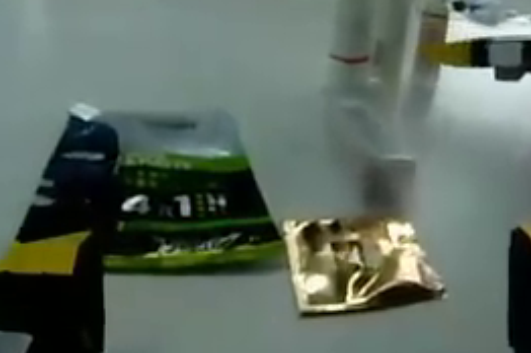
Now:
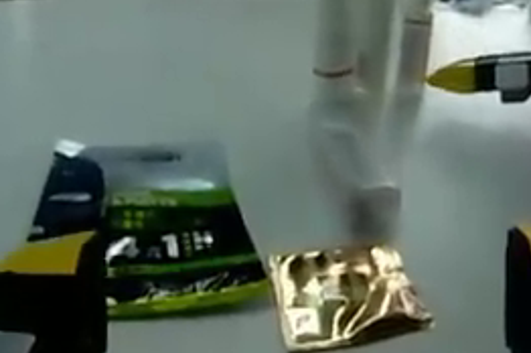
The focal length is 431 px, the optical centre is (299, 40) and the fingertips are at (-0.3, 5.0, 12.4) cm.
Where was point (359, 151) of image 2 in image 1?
[374, 125]
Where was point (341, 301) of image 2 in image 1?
[356, 266]
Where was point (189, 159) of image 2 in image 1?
[204, 128]
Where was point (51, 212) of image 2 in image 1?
[63, 168]
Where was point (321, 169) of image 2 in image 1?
[335, 143]
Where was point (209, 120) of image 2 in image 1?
[223, 96]
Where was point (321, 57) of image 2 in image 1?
[338, 41]
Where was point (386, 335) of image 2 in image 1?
[399, 302]
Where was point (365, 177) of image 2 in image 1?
[380, 148]
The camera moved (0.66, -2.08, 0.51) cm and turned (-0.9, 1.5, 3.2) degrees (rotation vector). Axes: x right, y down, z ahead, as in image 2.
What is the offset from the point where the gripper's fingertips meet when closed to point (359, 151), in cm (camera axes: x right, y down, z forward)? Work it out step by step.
Match in image 1: (374, 125)
Lens distortion: small
With the camera's turn undone = (374, 125) rotated by (0.9, -1.5, -3.2) degrees = (367, 114)
Shift in y = 114 - 151 = -37 px
Pixels from centre = 114 - 40 = 74 px
Depth = (focal length · move down - pixels from centre · move ahead) / shift = (431 · (-2.08) - 74 · 0.51) / (-37) = (-896.48 - 37.74) / (-37) = -934.22 / (-37) = 25.2 cm
Right of the camera ≈ 3.6 cm
Down from the camera ≈ 6.7 cm
From the fingertips = (right, down, depth) - fingertips = (3.6, 6.7, 25.2) - (-0.3, 5.0, 12.4) = (3.9, 1.7, 12.8) cm
Between the fingers? no
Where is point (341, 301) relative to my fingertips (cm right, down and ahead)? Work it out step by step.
Match in image 1: (356, 266)
Lens distortion: too large to triangulate
Depth ≈ 16.3 cm
Right of the camera ≈ 1.8 cm
Down from the camera ≈ 11.4 cm
From the fingertips = (right, down, depth) - fingertips = (1.8, 11.4, 16.3) - (-0.3, 5.0, 12.4) = (2.1, 6.4, 3.9) cm
Between the fingers? no
